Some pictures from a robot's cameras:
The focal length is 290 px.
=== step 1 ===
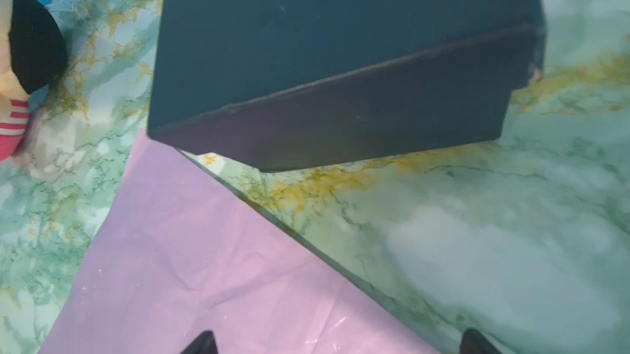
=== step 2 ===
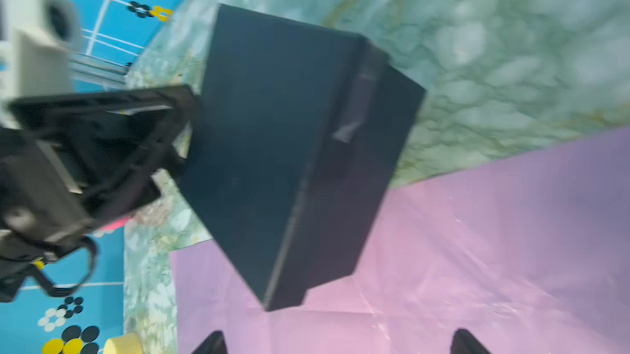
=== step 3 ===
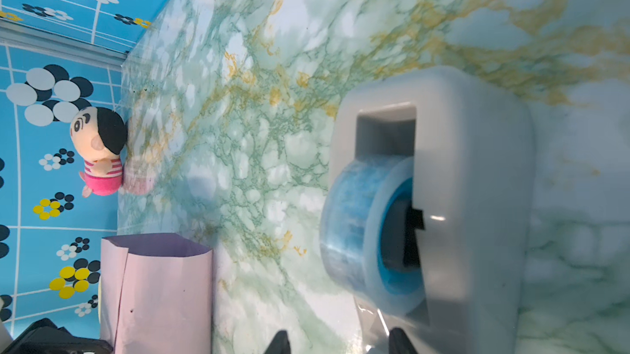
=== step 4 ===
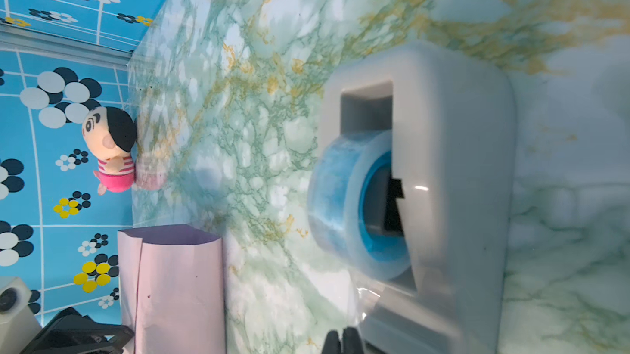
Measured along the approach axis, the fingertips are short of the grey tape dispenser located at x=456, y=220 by 0.8 cm.
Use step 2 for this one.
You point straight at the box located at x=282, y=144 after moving 2.5 cm to the left and 3.9 cm up.
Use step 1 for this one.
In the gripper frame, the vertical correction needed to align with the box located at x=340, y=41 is 8.4 cm up.
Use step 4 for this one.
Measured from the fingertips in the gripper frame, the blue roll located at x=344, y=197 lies 0.3 cm to the right, 4.7 cm up and 1.0 cm forward.
